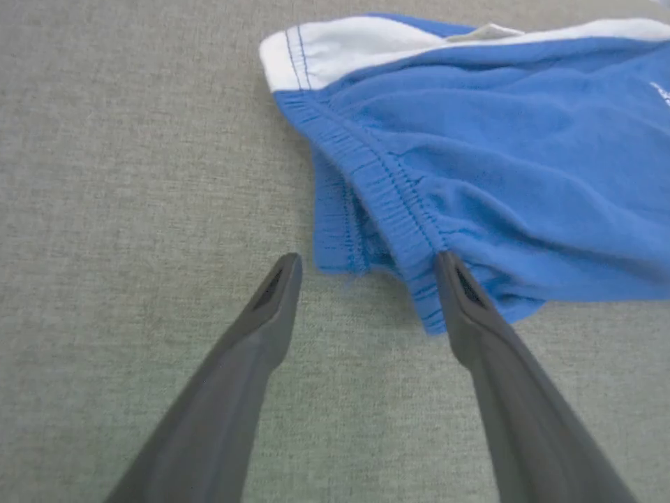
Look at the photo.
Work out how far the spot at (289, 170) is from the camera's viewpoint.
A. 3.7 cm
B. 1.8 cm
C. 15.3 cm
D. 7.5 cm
C. 15.3 cm
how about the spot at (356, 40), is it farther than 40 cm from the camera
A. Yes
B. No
B. No
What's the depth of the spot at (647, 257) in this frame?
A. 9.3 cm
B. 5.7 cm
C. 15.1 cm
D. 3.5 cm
C. 15.1 cm
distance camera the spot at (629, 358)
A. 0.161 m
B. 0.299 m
A. 0.161 m
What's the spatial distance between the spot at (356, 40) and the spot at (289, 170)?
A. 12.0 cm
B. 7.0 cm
B. 7.0 cm
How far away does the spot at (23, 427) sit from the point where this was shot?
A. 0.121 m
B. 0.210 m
A. 0.121 m
